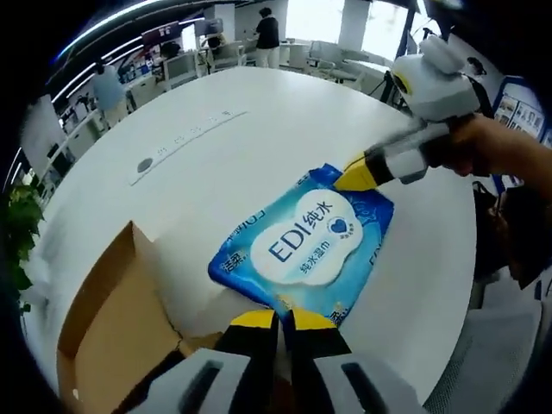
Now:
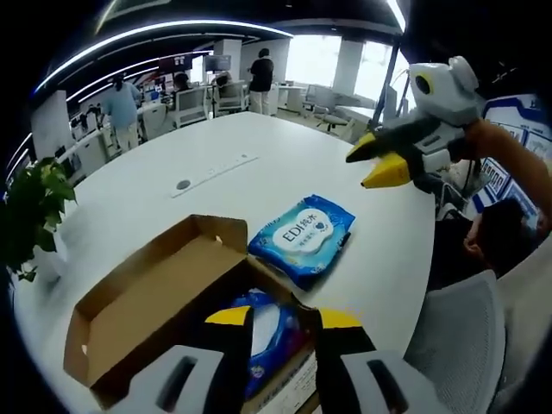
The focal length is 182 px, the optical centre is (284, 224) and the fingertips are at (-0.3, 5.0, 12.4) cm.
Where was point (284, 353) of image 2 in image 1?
out of view
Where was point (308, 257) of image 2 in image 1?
[316, 294]
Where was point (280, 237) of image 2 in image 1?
[265, 252]
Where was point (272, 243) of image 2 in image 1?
[251, 264]
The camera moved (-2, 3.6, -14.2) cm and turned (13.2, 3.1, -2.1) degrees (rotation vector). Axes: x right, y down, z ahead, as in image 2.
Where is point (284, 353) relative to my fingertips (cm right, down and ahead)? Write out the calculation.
Same point in image 1: out of view, so can't triangulate
Depth by eye ~ 16.2 cm
Right of the camera ~ 0.0 cm
Down from the camera ~ 13.9 cm
From the fingertips = (right, down, depth) - fingertips = (0.0, 13.9, 16.2) - (-0.3, 5.0, 12.4) = (0.3, 8.9, 3.8) cm
Between the fingers? no
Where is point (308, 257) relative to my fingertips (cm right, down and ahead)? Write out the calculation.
Same point in image 1: (316, 294)
Lens distortion: small
With the camera's turn undone = (316, 294) rotated by (-13.2, -3.1, 2.1) degrees = (306, 348)
Parallax in y = 348 - 257 = 91 px
Pixels from centre = 348 - 224 = 124 px
Depth = (focal length * move down - pixels from centre * move ahead) / parallax = (182 * 3.6 - 124 * (-14.2)) / 91 = (655.2 - (-1760.8)) / 91 = 2416 / 91 = 26.5 cm
Right of the camera = (x - centre x) * depth / focal length = (308 - 284) * 26.5 / 182 = 3.5 cm
Down from the camera = (y - centre y) * depth / focal length = (257 - 224) * 26.5 / 182 = 4.8 cm
From the fingertips = (right, down, depth) - fingertips = (3.5, 4.8, 26.5) - (-0.3, 5.0, 12.4) = (3.8, -0.2, 14.1) cm
Between the fingers? no
